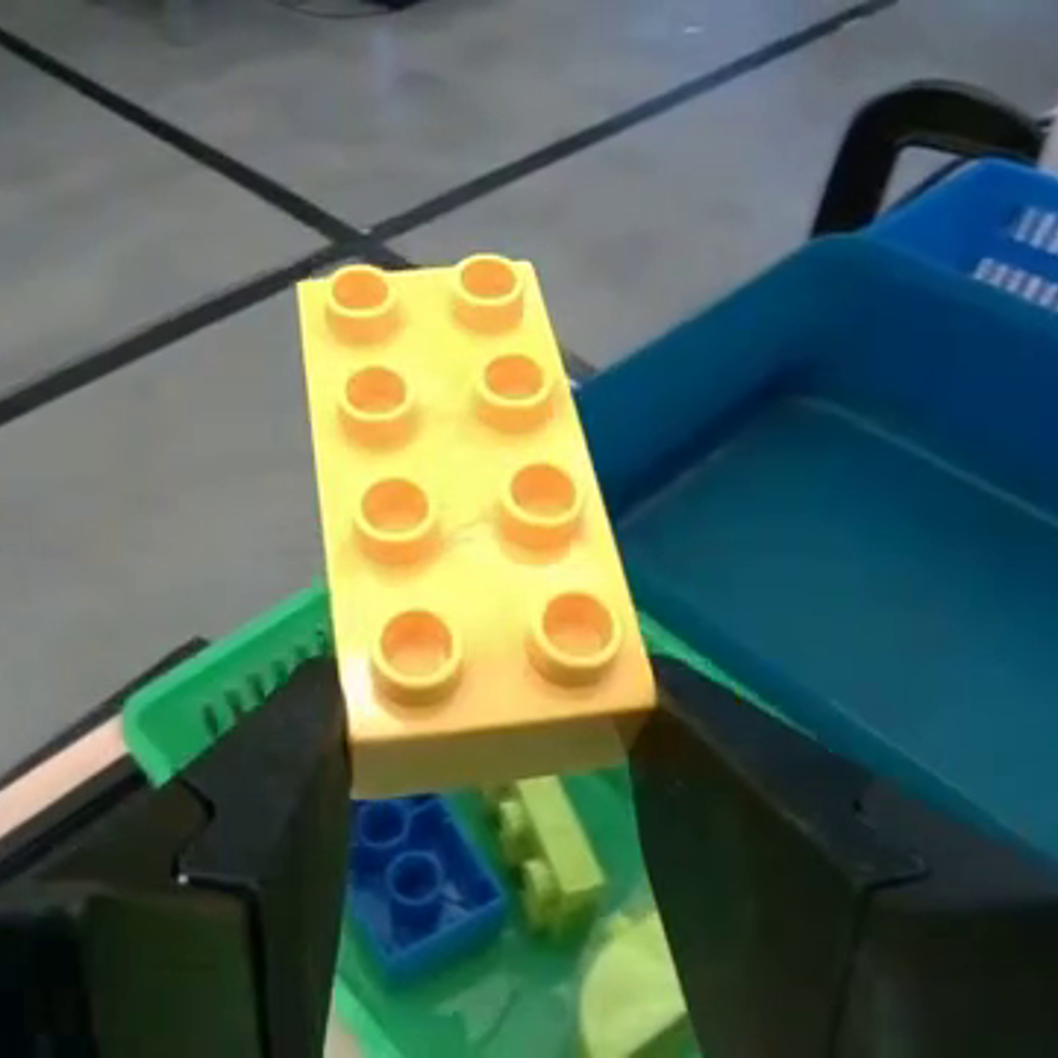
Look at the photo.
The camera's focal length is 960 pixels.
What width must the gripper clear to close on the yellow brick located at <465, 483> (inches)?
Approximately 1.2 in.

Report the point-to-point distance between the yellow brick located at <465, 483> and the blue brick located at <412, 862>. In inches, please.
Approximately 5.6 in.

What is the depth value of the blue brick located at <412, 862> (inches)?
Approximately 8.8 in.

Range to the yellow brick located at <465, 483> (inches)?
Approximately 4.2 in.

